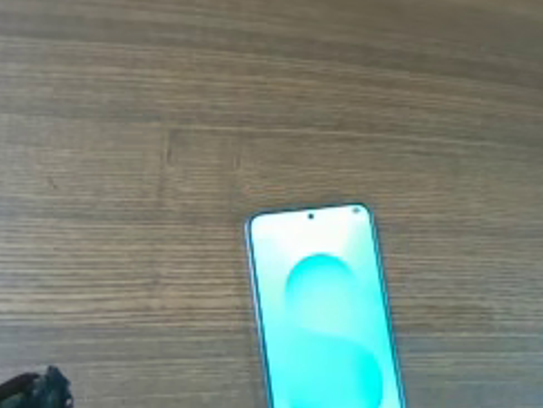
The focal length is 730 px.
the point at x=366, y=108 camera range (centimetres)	42
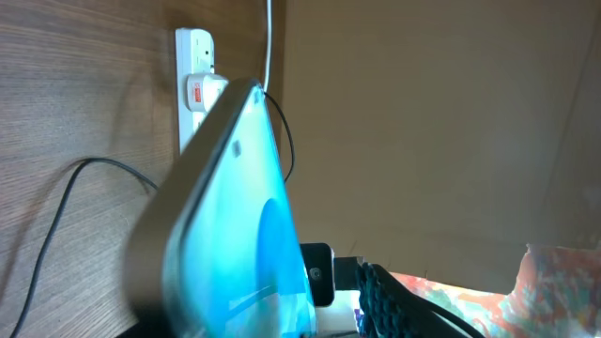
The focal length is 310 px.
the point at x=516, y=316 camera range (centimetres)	231
